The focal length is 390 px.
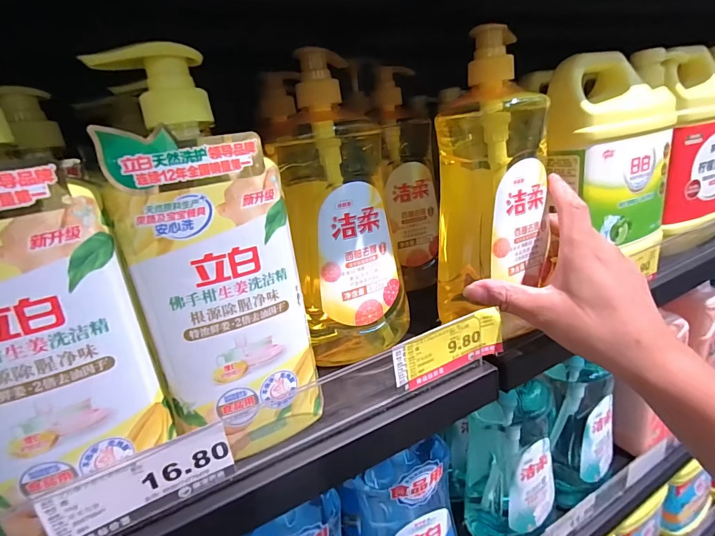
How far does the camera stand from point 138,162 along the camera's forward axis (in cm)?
19.2

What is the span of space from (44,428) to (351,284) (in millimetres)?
209

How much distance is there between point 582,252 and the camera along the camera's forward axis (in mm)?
293

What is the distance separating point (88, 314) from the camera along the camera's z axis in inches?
7.69

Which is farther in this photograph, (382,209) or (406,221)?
(406,221)

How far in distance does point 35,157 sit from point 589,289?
15.57 inches

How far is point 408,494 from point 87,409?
26.0 centimetres

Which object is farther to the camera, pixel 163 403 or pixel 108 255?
pixel 163 403

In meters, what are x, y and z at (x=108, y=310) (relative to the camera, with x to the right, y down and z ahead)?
(-0.128, 0.022, 0.202)

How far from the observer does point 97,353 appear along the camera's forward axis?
20.1cm

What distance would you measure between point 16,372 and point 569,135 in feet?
1.41

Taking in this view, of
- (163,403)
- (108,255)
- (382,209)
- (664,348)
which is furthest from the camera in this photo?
(382,209)

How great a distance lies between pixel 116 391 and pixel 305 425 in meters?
0.12

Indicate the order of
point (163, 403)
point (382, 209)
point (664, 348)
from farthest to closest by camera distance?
point (382, 209) > point (664, 348) > point (163, 403)

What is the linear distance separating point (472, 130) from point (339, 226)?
0.14 meters

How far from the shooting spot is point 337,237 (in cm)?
31.0

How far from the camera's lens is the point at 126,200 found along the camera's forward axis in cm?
19.6

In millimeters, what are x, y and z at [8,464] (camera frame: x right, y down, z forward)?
(-174, 98, 195)

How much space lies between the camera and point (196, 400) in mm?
235

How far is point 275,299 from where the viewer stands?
24.1 cm

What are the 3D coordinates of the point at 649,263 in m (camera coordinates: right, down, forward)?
(0.303, -0.005, 0.407)

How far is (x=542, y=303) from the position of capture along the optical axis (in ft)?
0.97

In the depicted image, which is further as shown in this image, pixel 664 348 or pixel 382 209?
pixel 382 209
